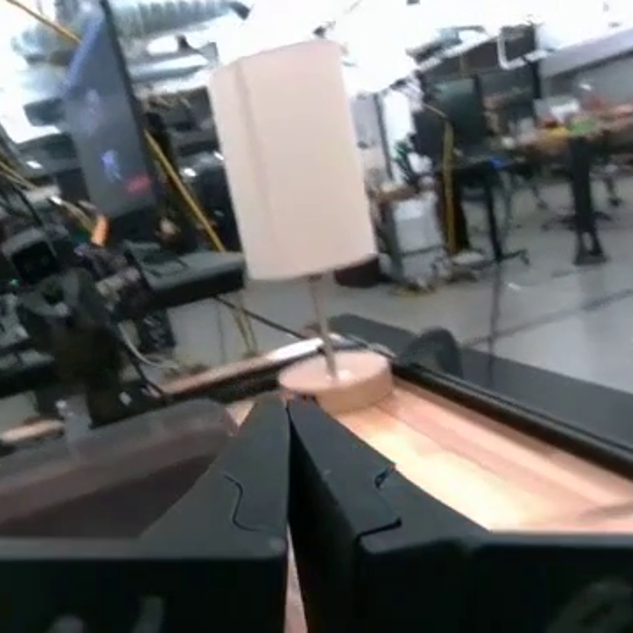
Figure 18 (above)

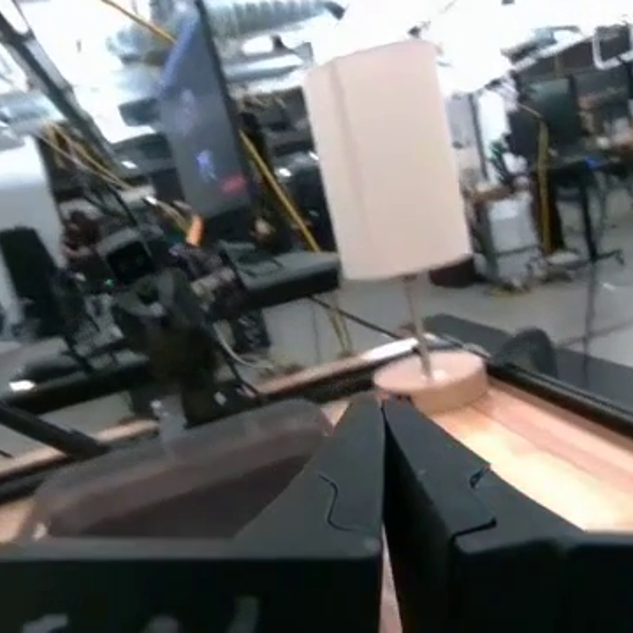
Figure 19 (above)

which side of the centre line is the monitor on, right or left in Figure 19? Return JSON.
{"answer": "left"}
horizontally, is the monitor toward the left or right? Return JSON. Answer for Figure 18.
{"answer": "left"}
